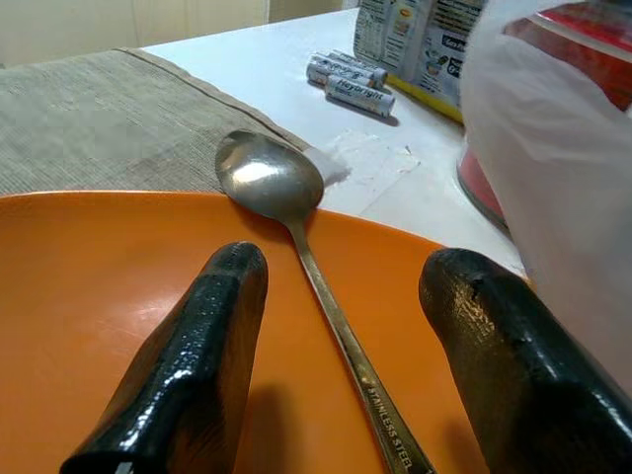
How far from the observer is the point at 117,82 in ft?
0.753

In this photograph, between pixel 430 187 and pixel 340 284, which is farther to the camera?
pixel 430 187

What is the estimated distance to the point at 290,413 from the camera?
0.108 metres

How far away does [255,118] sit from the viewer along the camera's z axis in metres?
0.225

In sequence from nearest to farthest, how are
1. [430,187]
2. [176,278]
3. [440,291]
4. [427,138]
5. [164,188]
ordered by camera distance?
[440,291] < [176,278] < [164,188] < [430,187] < [427,138]

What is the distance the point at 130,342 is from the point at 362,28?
27.6 centimetres

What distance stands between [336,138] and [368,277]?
0.110 meters

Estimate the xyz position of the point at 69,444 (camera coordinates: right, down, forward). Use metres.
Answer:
(-0.059, 0.051, 0.095)

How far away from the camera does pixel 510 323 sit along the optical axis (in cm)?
6.7

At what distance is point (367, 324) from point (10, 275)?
0.110 metres

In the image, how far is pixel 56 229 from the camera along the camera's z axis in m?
0.130

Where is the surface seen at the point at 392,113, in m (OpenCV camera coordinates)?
(0.052, -0.079, 0.263)

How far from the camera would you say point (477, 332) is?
7.5 centimetres

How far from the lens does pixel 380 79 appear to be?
27.7 centimetres

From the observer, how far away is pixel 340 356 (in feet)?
0.396

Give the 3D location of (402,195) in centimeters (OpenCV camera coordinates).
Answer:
(4.4, -1.9, 19.8)

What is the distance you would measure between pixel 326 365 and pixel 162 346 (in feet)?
0.218

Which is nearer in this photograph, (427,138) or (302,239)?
(302,239)

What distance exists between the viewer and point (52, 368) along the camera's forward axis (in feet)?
0.348

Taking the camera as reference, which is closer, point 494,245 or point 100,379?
point 100,379

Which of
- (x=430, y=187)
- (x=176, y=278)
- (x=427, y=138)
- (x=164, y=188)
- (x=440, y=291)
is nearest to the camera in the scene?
(x=440, y=291)

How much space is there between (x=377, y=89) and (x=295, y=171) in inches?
5.58

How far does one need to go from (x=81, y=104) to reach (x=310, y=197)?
138 mm
